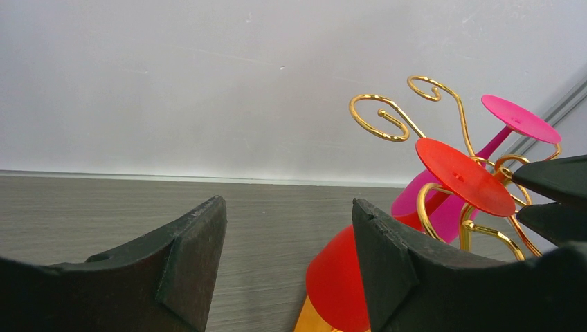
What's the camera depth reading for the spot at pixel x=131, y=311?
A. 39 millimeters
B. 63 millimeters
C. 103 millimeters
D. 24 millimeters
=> B
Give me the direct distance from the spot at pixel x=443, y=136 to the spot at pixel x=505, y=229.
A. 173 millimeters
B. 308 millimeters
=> B
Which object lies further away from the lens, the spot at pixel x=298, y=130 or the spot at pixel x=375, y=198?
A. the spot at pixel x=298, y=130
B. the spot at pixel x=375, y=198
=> B
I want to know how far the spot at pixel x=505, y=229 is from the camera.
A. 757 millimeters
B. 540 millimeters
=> A
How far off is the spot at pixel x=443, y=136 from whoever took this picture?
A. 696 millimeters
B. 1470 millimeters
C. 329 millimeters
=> A
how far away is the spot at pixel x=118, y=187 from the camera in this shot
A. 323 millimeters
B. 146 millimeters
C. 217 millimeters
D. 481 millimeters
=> D
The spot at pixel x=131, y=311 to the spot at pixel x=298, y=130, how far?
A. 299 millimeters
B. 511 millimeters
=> B
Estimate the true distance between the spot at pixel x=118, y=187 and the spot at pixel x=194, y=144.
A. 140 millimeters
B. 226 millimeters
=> A
